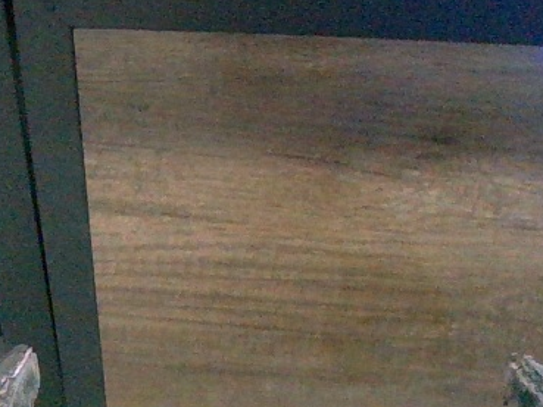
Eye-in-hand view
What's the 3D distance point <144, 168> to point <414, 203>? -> 0.148 meters
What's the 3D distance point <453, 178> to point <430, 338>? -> 0.113 meters
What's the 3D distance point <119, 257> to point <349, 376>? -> 0.174 meters
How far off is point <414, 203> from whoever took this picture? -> 0.330 meters
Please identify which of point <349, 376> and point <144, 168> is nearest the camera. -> point <144, 168>
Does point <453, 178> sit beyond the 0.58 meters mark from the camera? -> no
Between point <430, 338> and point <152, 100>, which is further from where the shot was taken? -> point <430, 338>
